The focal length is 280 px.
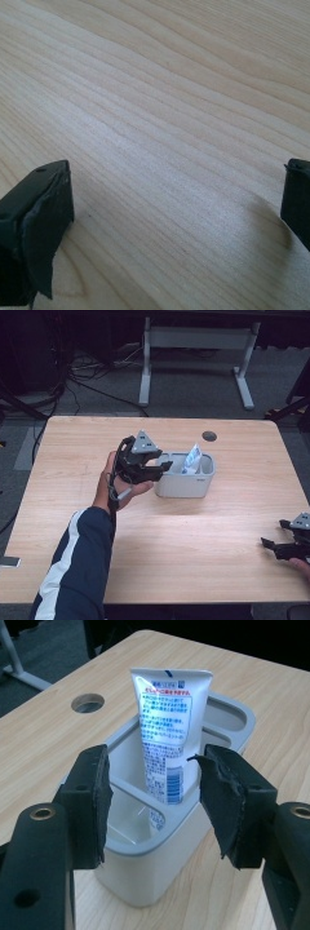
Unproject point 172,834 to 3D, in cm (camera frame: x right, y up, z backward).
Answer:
(0.9, -3.2, -15.1)

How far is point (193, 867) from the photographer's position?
25.2 centimetres

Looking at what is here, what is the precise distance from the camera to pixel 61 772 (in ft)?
1.069

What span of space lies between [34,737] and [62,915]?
0.360 m

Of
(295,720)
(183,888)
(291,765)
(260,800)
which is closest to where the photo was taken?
(260,800)

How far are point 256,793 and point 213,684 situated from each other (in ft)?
1.287

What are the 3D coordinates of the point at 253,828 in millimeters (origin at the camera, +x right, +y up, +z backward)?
(29, -16, -83)

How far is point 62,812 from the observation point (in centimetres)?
7.3

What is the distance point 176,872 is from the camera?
0.760 ft

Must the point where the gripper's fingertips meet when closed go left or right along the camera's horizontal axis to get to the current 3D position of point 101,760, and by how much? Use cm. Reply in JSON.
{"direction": "left", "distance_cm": 2.2}

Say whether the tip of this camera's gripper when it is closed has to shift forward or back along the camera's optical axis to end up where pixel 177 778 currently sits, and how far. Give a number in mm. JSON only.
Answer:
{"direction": "forward", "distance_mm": 82}

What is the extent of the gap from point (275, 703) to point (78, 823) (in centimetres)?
39.4

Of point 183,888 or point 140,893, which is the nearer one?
point 140,893

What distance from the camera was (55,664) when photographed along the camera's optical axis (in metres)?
1.769

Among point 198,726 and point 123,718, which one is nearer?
point 198,726

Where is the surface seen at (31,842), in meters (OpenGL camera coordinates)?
(-0.028, -0.015, -0.062)

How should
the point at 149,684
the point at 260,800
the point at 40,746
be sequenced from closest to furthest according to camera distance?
the point at 260,800
the point at 149,684
the point at 40,746

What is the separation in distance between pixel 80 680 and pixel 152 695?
326 millimetres

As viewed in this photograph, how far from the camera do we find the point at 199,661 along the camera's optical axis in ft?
1.578

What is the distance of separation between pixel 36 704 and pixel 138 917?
33.7 cm

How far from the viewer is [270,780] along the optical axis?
315 mm

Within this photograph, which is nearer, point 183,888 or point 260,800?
point 260,800

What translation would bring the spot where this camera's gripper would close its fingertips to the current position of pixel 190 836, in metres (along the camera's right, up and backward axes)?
(0.024, -0.044, -0.102)

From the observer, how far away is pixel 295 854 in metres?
0.065

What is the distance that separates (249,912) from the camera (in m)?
0.228

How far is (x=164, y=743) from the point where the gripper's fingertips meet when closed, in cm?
7.5

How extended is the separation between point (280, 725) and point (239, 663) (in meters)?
0.160
